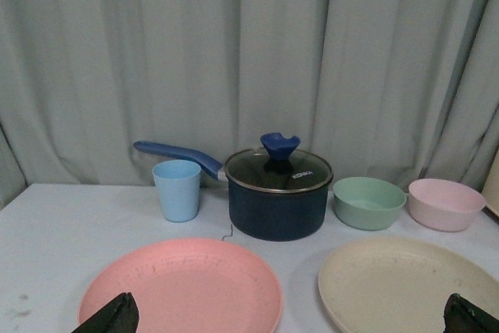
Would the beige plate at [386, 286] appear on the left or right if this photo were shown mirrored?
left
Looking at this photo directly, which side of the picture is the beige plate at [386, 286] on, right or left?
right
